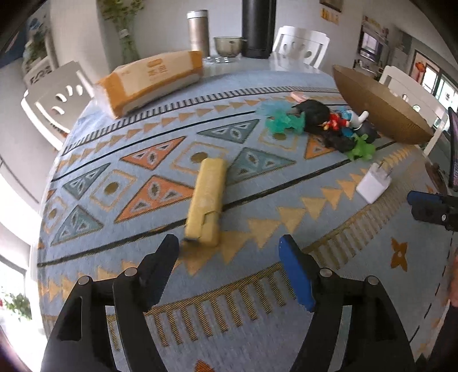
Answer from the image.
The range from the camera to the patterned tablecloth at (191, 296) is 4 inches.
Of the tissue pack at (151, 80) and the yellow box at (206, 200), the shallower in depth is the yellow box.
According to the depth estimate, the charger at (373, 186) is 5 inches from the camera.
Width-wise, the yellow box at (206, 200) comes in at 1 inch.
